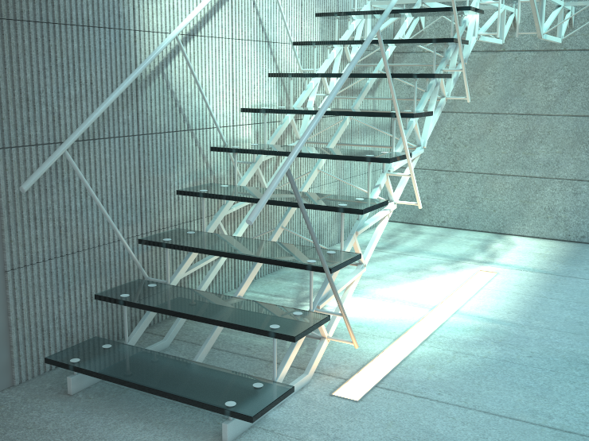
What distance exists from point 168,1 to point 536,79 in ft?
8.58

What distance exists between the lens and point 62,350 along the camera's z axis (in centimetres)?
257

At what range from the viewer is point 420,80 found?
4.87 meters

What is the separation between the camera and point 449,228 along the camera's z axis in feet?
16.2

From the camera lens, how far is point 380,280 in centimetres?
368

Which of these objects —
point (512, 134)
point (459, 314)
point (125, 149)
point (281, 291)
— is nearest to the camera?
point (125, 149)

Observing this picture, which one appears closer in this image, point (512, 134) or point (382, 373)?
point (382, 373)

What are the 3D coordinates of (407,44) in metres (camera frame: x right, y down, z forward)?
(0.53, -0.83, 3.31)

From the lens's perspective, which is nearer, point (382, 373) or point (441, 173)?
point (382, 373)

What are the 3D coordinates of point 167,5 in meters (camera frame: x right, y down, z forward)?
(-0.52, -0.87, 2.86)

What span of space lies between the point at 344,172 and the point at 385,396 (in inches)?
90.1

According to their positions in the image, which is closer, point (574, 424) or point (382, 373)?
point (574, 424)

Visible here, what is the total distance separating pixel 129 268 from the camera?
284 centimetres

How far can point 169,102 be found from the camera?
9.62ft

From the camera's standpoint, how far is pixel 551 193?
15.0ft

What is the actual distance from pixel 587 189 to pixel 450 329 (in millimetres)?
2016

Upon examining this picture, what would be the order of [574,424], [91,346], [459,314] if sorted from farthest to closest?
[459,314], [91,346], [574,424]

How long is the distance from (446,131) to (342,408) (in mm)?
2992

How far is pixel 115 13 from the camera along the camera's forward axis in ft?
8.59

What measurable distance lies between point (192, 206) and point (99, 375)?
106cm

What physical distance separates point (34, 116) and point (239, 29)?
1.26 metres

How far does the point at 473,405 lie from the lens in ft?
7.47

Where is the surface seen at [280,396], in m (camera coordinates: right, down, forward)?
(-0.04, 0.52, 2.09)
